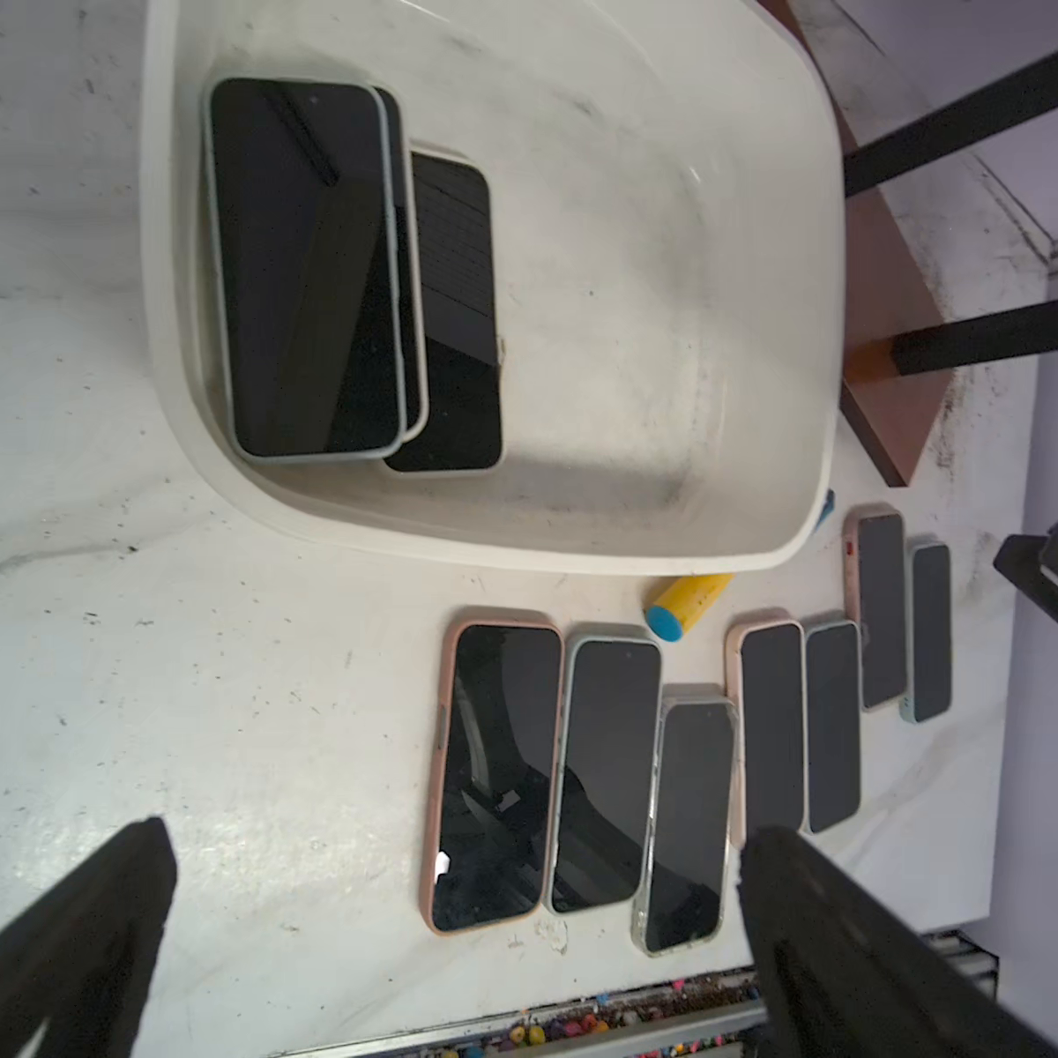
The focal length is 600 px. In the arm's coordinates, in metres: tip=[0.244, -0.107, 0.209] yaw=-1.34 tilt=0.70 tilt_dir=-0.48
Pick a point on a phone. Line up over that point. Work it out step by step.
Phone: pixel (304, 267)
Going straight down, the gripper lands at: (252, 658)
Error right in the picture ≈ 0.013 m
Error up in the picture ≈ 0.157 m
Picture right, in the arm's axes = (cos(yaw), sin(yaw)) = (cos(-1.34), sin(-1.34)) = (0.229, -0.973)
Picture up, in the arm's axes = (-sin(yaw), cos(yaw)) = (0.973, 0.229)
Move = error right · picture right + error up · picture up = 0.013 · (0.229, -0.973) + 0.157 · (0.973, 0.229) = (0.156, 0.023) m
New position = tip + move = (0.244, -0.107) + (0.156, 0.023) = (0.400, -0.084) m
Distance to move = √(0.156² + 0.023²) = 0.158 m
Lined up before moving (within 0.02 m)? 0.158 ≥ 0.02, so no
